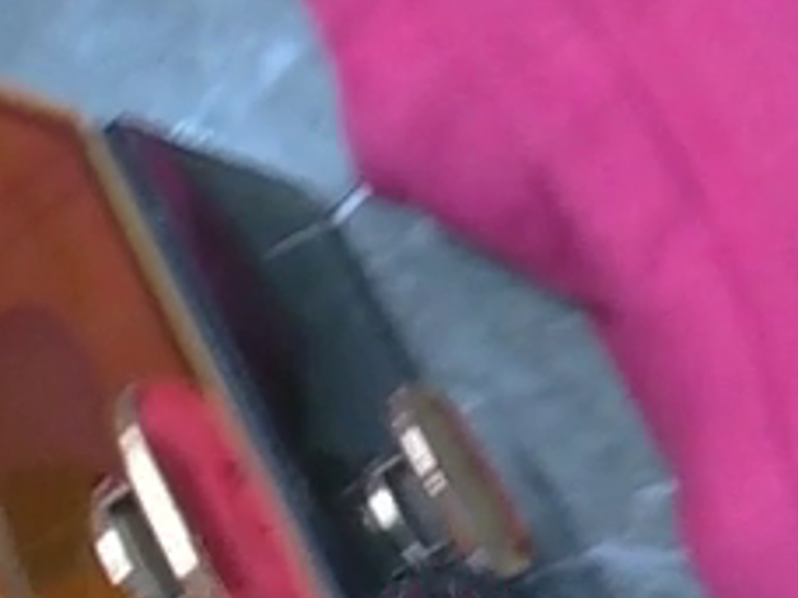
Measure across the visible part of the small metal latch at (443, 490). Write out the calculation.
Actual size ≈ 2.4 cm
Edge pixels: (380, 530), (487, 464)
Apparent size = √((487 − 380)² + (530 − 464)²) = 126 px
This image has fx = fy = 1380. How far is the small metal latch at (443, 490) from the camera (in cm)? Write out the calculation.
Depth = focal length × actual size ÷ apparent size = 1380 × 2.4 ÷ 126 = 26.3 cm
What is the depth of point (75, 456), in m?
0.175
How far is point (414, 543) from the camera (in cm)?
24.4
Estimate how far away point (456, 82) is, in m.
0.260
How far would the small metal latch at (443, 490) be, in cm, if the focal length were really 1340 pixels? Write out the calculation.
Depth = focal length × actual size ÷ apparent size = 1340 × 2.4 ÷ 126 = 25.5 cm
